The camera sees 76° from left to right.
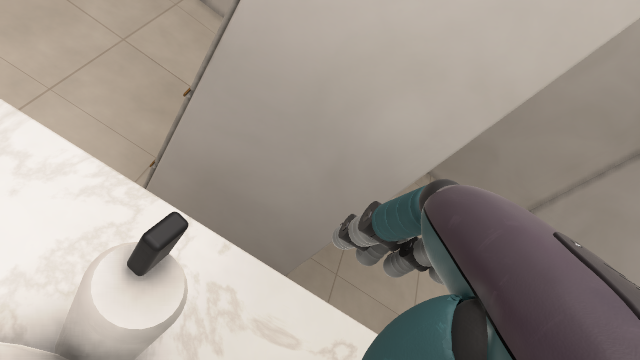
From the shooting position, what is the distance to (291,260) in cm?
112.3

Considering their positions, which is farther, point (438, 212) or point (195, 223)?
point (195, 223)

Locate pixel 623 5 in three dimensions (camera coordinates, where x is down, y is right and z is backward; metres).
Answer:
(-0.226, 0.392, -0.527)

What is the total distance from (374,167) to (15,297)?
1.989 ft

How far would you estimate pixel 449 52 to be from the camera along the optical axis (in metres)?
0.628

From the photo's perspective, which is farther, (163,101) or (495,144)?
(495,144)

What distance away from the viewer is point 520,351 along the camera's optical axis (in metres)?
0.076

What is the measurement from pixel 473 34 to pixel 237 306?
0.504 m

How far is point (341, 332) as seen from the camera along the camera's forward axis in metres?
0.559

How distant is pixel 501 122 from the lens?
2.019 meters

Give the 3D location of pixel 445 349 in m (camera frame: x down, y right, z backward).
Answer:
(0.037, 0.027, -0.089)

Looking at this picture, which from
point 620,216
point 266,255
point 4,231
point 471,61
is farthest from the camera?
point 620,216

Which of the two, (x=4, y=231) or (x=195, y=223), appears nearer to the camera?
(x=4, y=231)

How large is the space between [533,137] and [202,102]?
5.795 ft

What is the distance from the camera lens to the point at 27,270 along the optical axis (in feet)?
1.310

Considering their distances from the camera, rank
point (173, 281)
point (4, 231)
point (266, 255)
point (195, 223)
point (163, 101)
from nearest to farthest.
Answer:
point (173, 281), point (4, 231), point (195, 223), point (266, 255), point (163, 101)

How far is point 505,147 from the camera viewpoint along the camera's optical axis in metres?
2.105

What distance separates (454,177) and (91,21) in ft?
6.270

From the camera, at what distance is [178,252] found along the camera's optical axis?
0.492 m

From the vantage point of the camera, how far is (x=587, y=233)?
1911mm

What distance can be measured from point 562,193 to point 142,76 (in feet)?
7.025

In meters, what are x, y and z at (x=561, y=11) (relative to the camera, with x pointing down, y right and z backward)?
(-0.228, 0.326, -0.550)

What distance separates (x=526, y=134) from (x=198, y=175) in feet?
5.552
